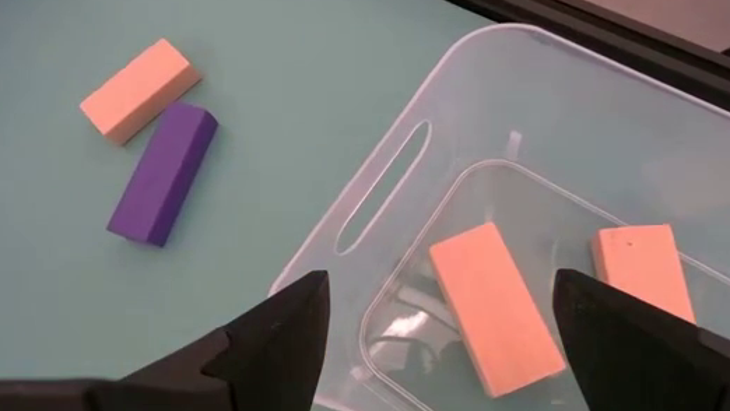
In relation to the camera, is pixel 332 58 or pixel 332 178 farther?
pixel 332 58

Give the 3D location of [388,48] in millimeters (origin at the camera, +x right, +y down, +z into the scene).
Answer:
(13, -88, 254)

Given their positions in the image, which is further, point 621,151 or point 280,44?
point 280,44

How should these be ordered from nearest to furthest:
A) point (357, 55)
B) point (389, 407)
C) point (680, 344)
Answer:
point (680, 344)
point (389, 407)
point (357, 55)

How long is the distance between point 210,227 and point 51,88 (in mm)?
149

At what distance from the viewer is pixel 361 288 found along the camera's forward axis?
21.0 cm

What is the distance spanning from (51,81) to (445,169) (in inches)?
9.83

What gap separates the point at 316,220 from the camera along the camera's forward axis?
0.742 feet

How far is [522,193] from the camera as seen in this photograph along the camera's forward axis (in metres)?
0.212

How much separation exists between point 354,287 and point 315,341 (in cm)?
11.9

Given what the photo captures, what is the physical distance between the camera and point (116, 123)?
0.252 metres

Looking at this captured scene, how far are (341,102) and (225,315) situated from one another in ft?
0.406

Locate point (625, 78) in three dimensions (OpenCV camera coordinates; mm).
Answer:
(91, -44, 152)

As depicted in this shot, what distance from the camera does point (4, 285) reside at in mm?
245

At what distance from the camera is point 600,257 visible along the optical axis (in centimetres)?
18.0

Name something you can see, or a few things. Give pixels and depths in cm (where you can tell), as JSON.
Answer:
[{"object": "pink bar", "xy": [141, 90], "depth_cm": 25.7}, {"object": "clear bin", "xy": [562, 206]}, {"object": "purple bar", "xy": [164, 174], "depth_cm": 23.5}]

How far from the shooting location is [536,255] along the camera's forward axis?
7.92 inches

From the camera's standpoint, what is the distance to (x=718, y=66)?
0.669ft
